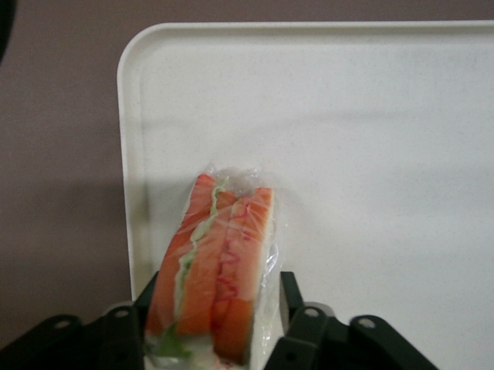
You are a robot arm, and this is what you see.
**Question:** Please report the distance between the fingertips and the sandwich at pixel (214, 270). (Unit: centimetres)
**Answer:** 4.9 cm

